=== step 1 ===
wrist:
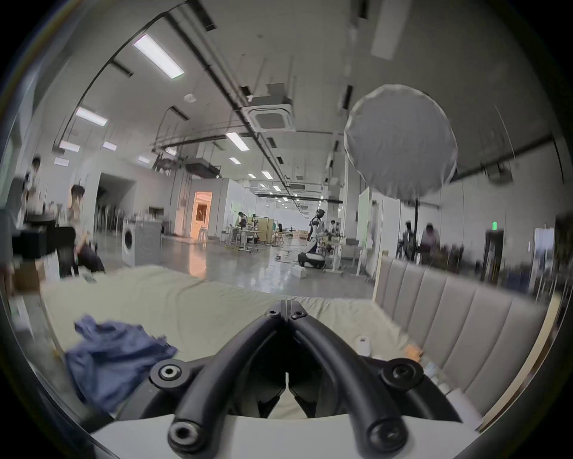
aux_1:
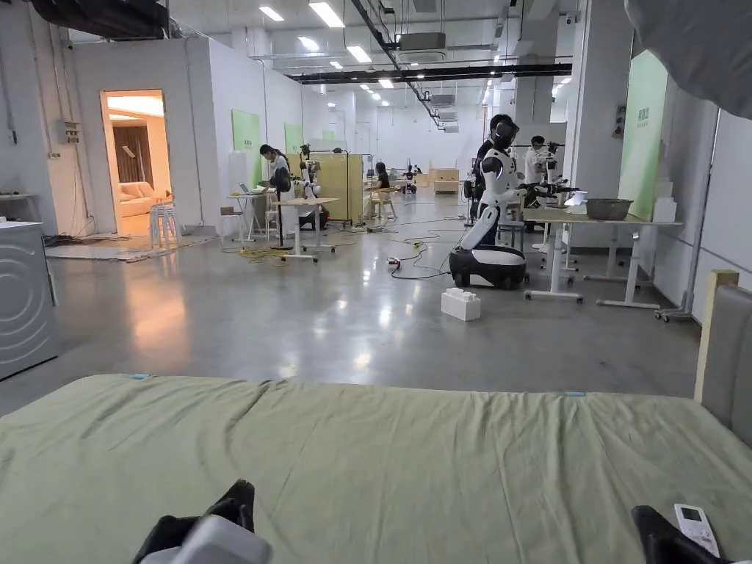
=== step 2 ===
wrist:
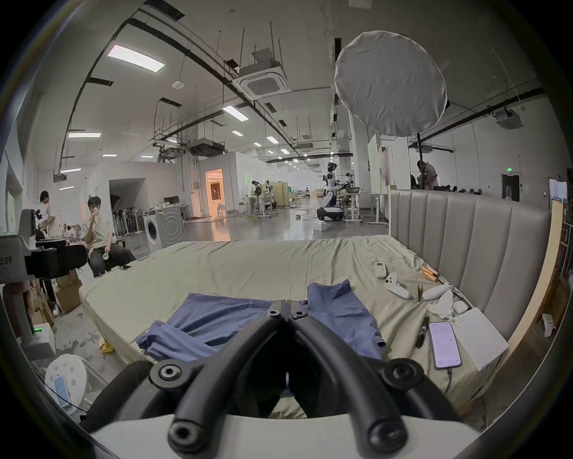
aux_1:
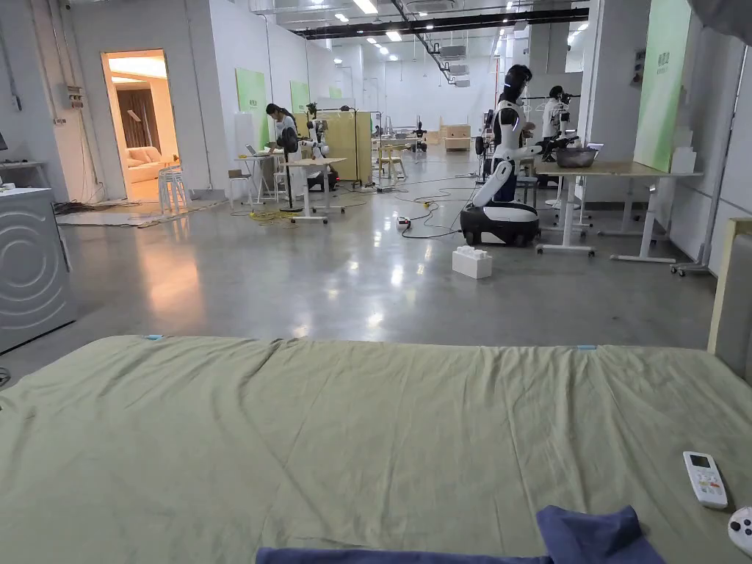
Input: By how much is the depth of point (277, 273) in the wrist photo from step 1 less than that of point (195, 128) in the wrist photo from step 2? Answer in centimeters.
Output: 337 centimetres
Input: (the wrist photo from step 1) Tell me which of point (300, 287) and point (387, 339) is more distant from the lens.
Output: point (300, 287)
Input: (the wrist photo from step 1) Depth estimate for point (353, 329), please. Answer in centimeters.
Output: ~66 centimetres
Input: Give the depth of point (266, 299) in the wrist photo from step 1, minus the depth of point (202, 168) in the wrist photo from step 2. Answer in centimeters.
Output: -646 centimetres
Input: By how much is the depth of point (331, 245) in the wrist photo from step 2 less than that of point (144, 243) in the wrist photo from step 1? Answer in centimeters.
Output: 107 centimetres
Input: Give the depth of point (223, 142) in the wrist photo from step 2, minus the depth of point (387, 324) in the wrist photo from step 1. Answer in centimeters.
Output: 664 centimetres
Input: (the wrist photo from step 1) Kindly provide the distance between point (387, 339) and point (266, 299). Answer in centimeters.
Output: ~71 centimetres
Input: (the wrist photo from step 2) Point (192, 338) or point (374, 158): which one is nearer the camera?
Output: point (192, 338)
